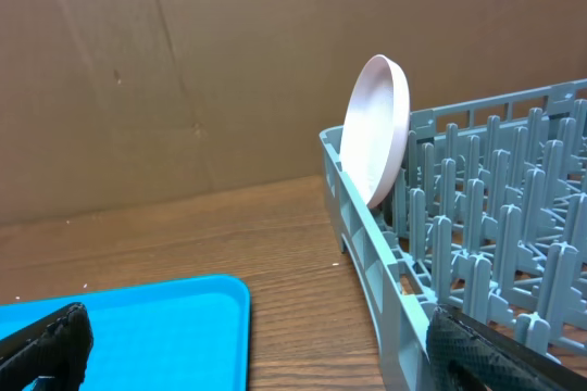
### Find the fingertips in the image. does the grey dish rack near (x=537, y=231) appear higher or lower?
higher

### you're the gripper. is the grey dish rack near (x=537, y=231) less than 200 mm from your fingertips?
no

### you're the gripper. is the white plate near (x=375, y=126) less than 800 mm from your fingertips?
yes

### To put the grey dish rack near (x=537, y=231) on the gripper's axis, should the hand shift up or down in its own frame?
down

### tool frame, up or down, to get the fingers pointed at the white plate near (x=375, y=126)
down

